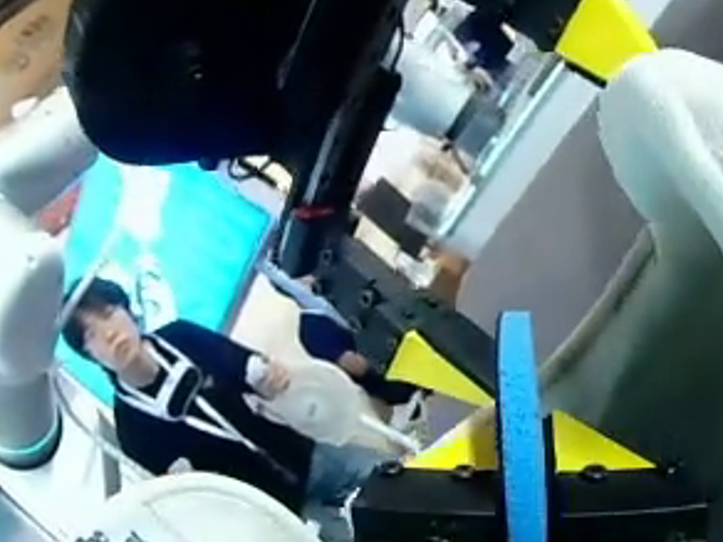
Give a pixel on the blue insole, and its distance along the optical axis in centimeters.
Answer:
(521, 483), 7.4 centimeters

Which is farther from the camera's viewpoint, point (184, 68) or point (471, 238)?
point (471, 238)

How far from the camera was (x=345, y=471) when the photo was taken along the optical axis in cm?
137.7

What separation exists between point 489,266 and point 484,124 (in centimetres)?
137.8

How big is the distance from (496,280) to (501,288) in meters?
0.04

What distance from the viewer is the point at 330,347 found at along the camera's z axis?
2132 mm

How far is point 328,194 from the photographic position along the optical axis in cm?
18.1

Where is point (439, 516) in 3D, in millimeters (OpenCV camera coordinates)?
(10, 39, 76)

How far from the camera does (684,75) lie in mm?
64

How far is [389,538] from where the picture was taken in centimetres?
7.7

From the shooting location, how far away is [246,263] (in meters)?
1.50

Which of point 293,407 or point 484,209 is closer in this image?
point 484,209

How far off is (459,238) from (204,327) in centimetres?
76.8

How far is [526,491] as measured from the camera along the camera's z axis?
7.3 cm

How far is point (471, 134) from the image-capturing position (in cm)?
195.4

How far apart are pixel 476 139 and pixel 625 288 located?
1972mm

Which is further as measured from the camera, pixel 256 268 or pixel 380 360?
pixel 256 268

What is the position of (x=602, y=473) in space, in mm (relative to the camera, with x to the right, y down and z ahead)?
(39, 36, 77)
